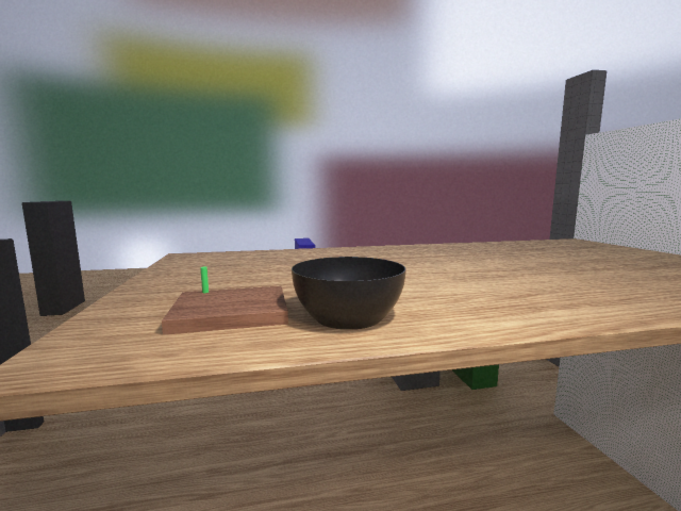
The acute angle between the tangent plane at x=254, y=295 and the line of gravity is 90 deg.
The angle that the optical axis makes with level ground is 10 deg.
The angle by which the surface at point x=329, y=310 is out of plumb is 26 deg.
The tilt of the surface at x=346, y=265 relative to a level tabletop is 83 deg.
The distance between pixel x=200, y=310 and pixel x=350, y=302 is 23.7 cm.
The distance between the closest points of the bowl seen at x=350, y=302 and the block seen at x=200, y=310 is 2.3 cm.
